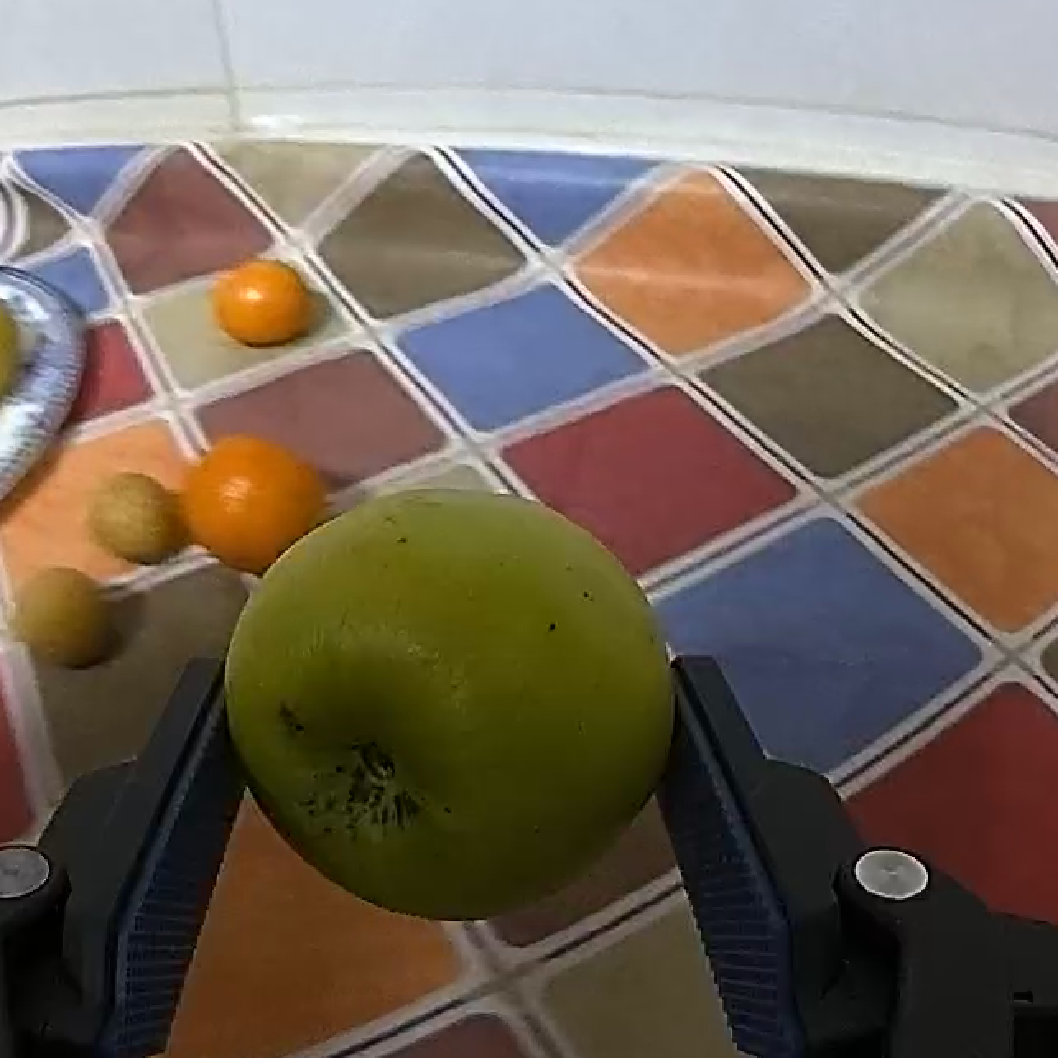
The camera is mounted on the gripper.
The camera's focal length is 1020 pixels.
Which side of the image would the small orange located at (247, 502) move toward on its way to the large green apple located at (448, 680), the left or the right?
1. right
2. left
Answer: 1. right
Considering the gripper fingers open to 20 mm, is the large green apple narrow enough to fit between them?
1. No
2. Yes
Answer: 1. No
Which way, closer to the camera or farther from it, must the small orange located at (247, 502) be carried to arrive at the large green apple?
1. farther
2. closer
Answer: 2. closer
